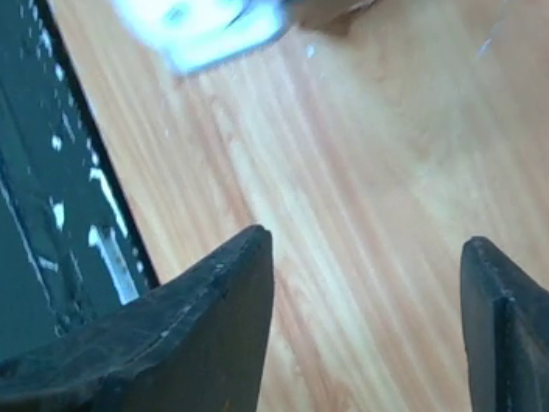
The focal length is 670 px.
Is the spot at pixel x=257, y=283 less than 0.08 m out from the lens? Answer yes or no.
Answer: No.
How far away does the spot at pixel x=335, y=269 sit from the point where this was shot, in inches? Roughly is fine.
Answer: I'd say 15 in.
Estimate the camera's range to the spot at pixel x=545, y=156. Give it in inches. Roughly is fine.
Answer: Estimated at 13 in.
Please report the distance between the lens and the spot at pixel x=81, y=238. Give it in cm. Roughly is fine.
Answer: Depth: 43 cm.
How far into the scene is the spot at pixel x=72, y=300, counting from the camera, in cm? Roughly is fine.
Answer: The depth is 43 cm.
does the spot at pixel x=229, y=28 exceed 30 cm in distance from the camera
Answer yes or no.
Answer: No.
